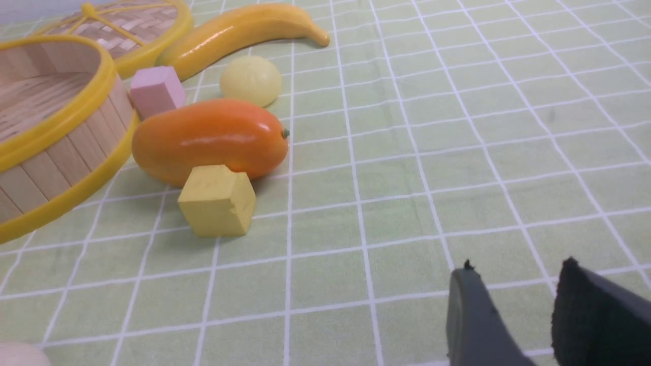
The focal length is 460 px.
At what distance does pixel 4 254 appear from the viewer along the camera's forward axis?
314 millimetres

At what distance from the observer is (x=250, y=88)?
1.266 ft

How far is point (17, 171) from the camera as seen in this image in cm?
30.3

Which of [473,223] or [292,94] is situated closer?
[473,223]

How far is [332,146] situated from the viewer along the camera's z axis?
345mm

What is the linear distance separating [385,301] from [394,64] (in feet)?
0.82

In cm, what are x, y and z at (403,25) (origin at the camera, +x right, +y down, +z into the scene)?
(6.9, -16.8, 47.0)

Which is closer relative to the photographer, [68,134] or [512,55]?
[68,134]

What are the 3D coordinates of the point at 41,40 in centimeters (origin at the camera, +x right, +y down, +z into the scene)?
(-26.3, -13.5, 41.4)

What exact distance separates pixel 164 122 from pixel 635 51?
368 mm

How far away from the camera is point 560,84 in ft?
1.17

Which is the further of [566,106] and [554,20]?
[554,20]

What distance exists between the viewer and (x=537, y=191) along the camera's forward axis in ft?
0.92

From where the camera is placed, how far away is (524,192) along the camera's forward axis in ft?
0.92

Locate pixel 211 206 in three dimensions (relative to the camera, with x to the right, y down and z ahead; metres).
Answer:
(-0.074, 0.009, 0.276)

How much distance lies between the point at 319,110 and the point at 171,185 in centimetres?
13.2

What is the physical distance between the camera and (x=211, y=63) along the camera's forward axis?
46.7cm

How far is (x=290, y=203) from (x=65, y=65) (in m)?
0.28

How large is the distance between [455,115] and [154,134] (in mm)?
215

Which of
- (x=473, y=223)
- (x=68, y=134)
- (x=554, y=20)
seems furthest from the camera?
(x=554, y=20)

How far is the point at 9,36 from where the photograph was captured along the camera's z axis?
2.067ft

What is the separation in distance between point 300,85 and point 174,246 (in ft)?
0.64

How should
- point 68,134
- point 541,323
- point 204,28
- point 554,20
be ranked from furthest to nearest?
point 204,28 > point 554,20 > point 68,134 > point 541,323
